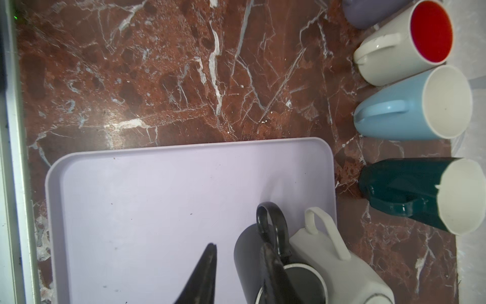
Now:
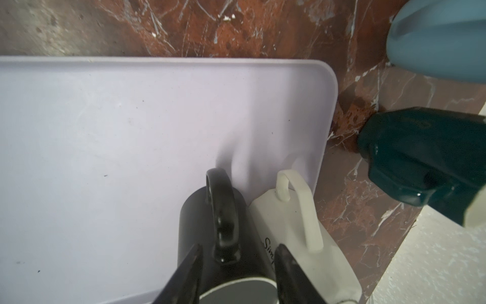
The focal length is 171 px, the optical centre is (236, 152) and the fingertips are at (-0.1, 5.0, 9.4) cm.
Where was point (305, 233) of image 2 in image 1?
[336, 250]
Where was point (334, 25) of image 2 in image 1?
[320, 120]
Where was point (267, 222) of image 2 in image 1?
[304, 251]
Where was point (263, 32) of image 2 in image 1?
[282, 126]
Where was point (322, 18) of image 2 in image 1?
[312, 117]
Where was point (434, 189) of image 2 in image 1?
[411, 201]
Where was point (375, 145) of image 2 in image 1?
[371, 187]
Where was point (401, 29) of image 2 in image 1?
[357, 117]
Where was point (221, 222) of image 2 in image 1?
[277, 230]
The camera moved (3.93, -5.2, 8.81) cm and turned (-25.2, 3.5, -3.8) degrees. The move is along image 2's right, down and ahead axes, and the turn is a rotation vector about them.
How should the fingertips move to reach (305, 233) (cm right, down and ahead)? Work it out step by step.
Match in image 1: (336, 250)
Lens distortion: small
Corrected for the turn = (336, 250) rotated by (25.2, -3.5, 3.8) degrees = (307, 169)
Parallax in y = 169 - 233 = -64 px
Pixels from centre = 169 - 152 = 17 px
Depth = (focal length · move down - pixels from centre · move ahead) / parallax = (171 · (-5.2) - 17 · 8.81) / (-64) = (-889.2 - 149.77) / (-64) = -1038.97 / (-64) = 16.2 cm
Right of the camera ≈ 6.5 cm
Down from the camera ≈ 7.1 cm
Offset = (right, down, depth) - fingertips = (6.5, 7.1, 16.2) - (-0.1, 5.0, 9.4) = (6.6, 2.1, 6.8) cm
Between the fingers? no
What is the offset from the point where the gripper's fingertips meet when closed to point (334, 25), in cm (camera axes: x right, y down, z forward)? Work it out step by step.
Match in image 1: (320, 120)
Lens distortion: small, but non-square pixels can throw off triangulation
Estimated depth ≈ 15.8 cm
Right of the camera ≈ 9.0 cm
Down from the camera ≈ -11.0 cm
Offset = (right, down, depth) - fingertips = (9.0, -11.0, 15.8) - (-0.1, 5.0, 9.4) = (9.1, -16.0, 6.4) cm
Between the fingers? no
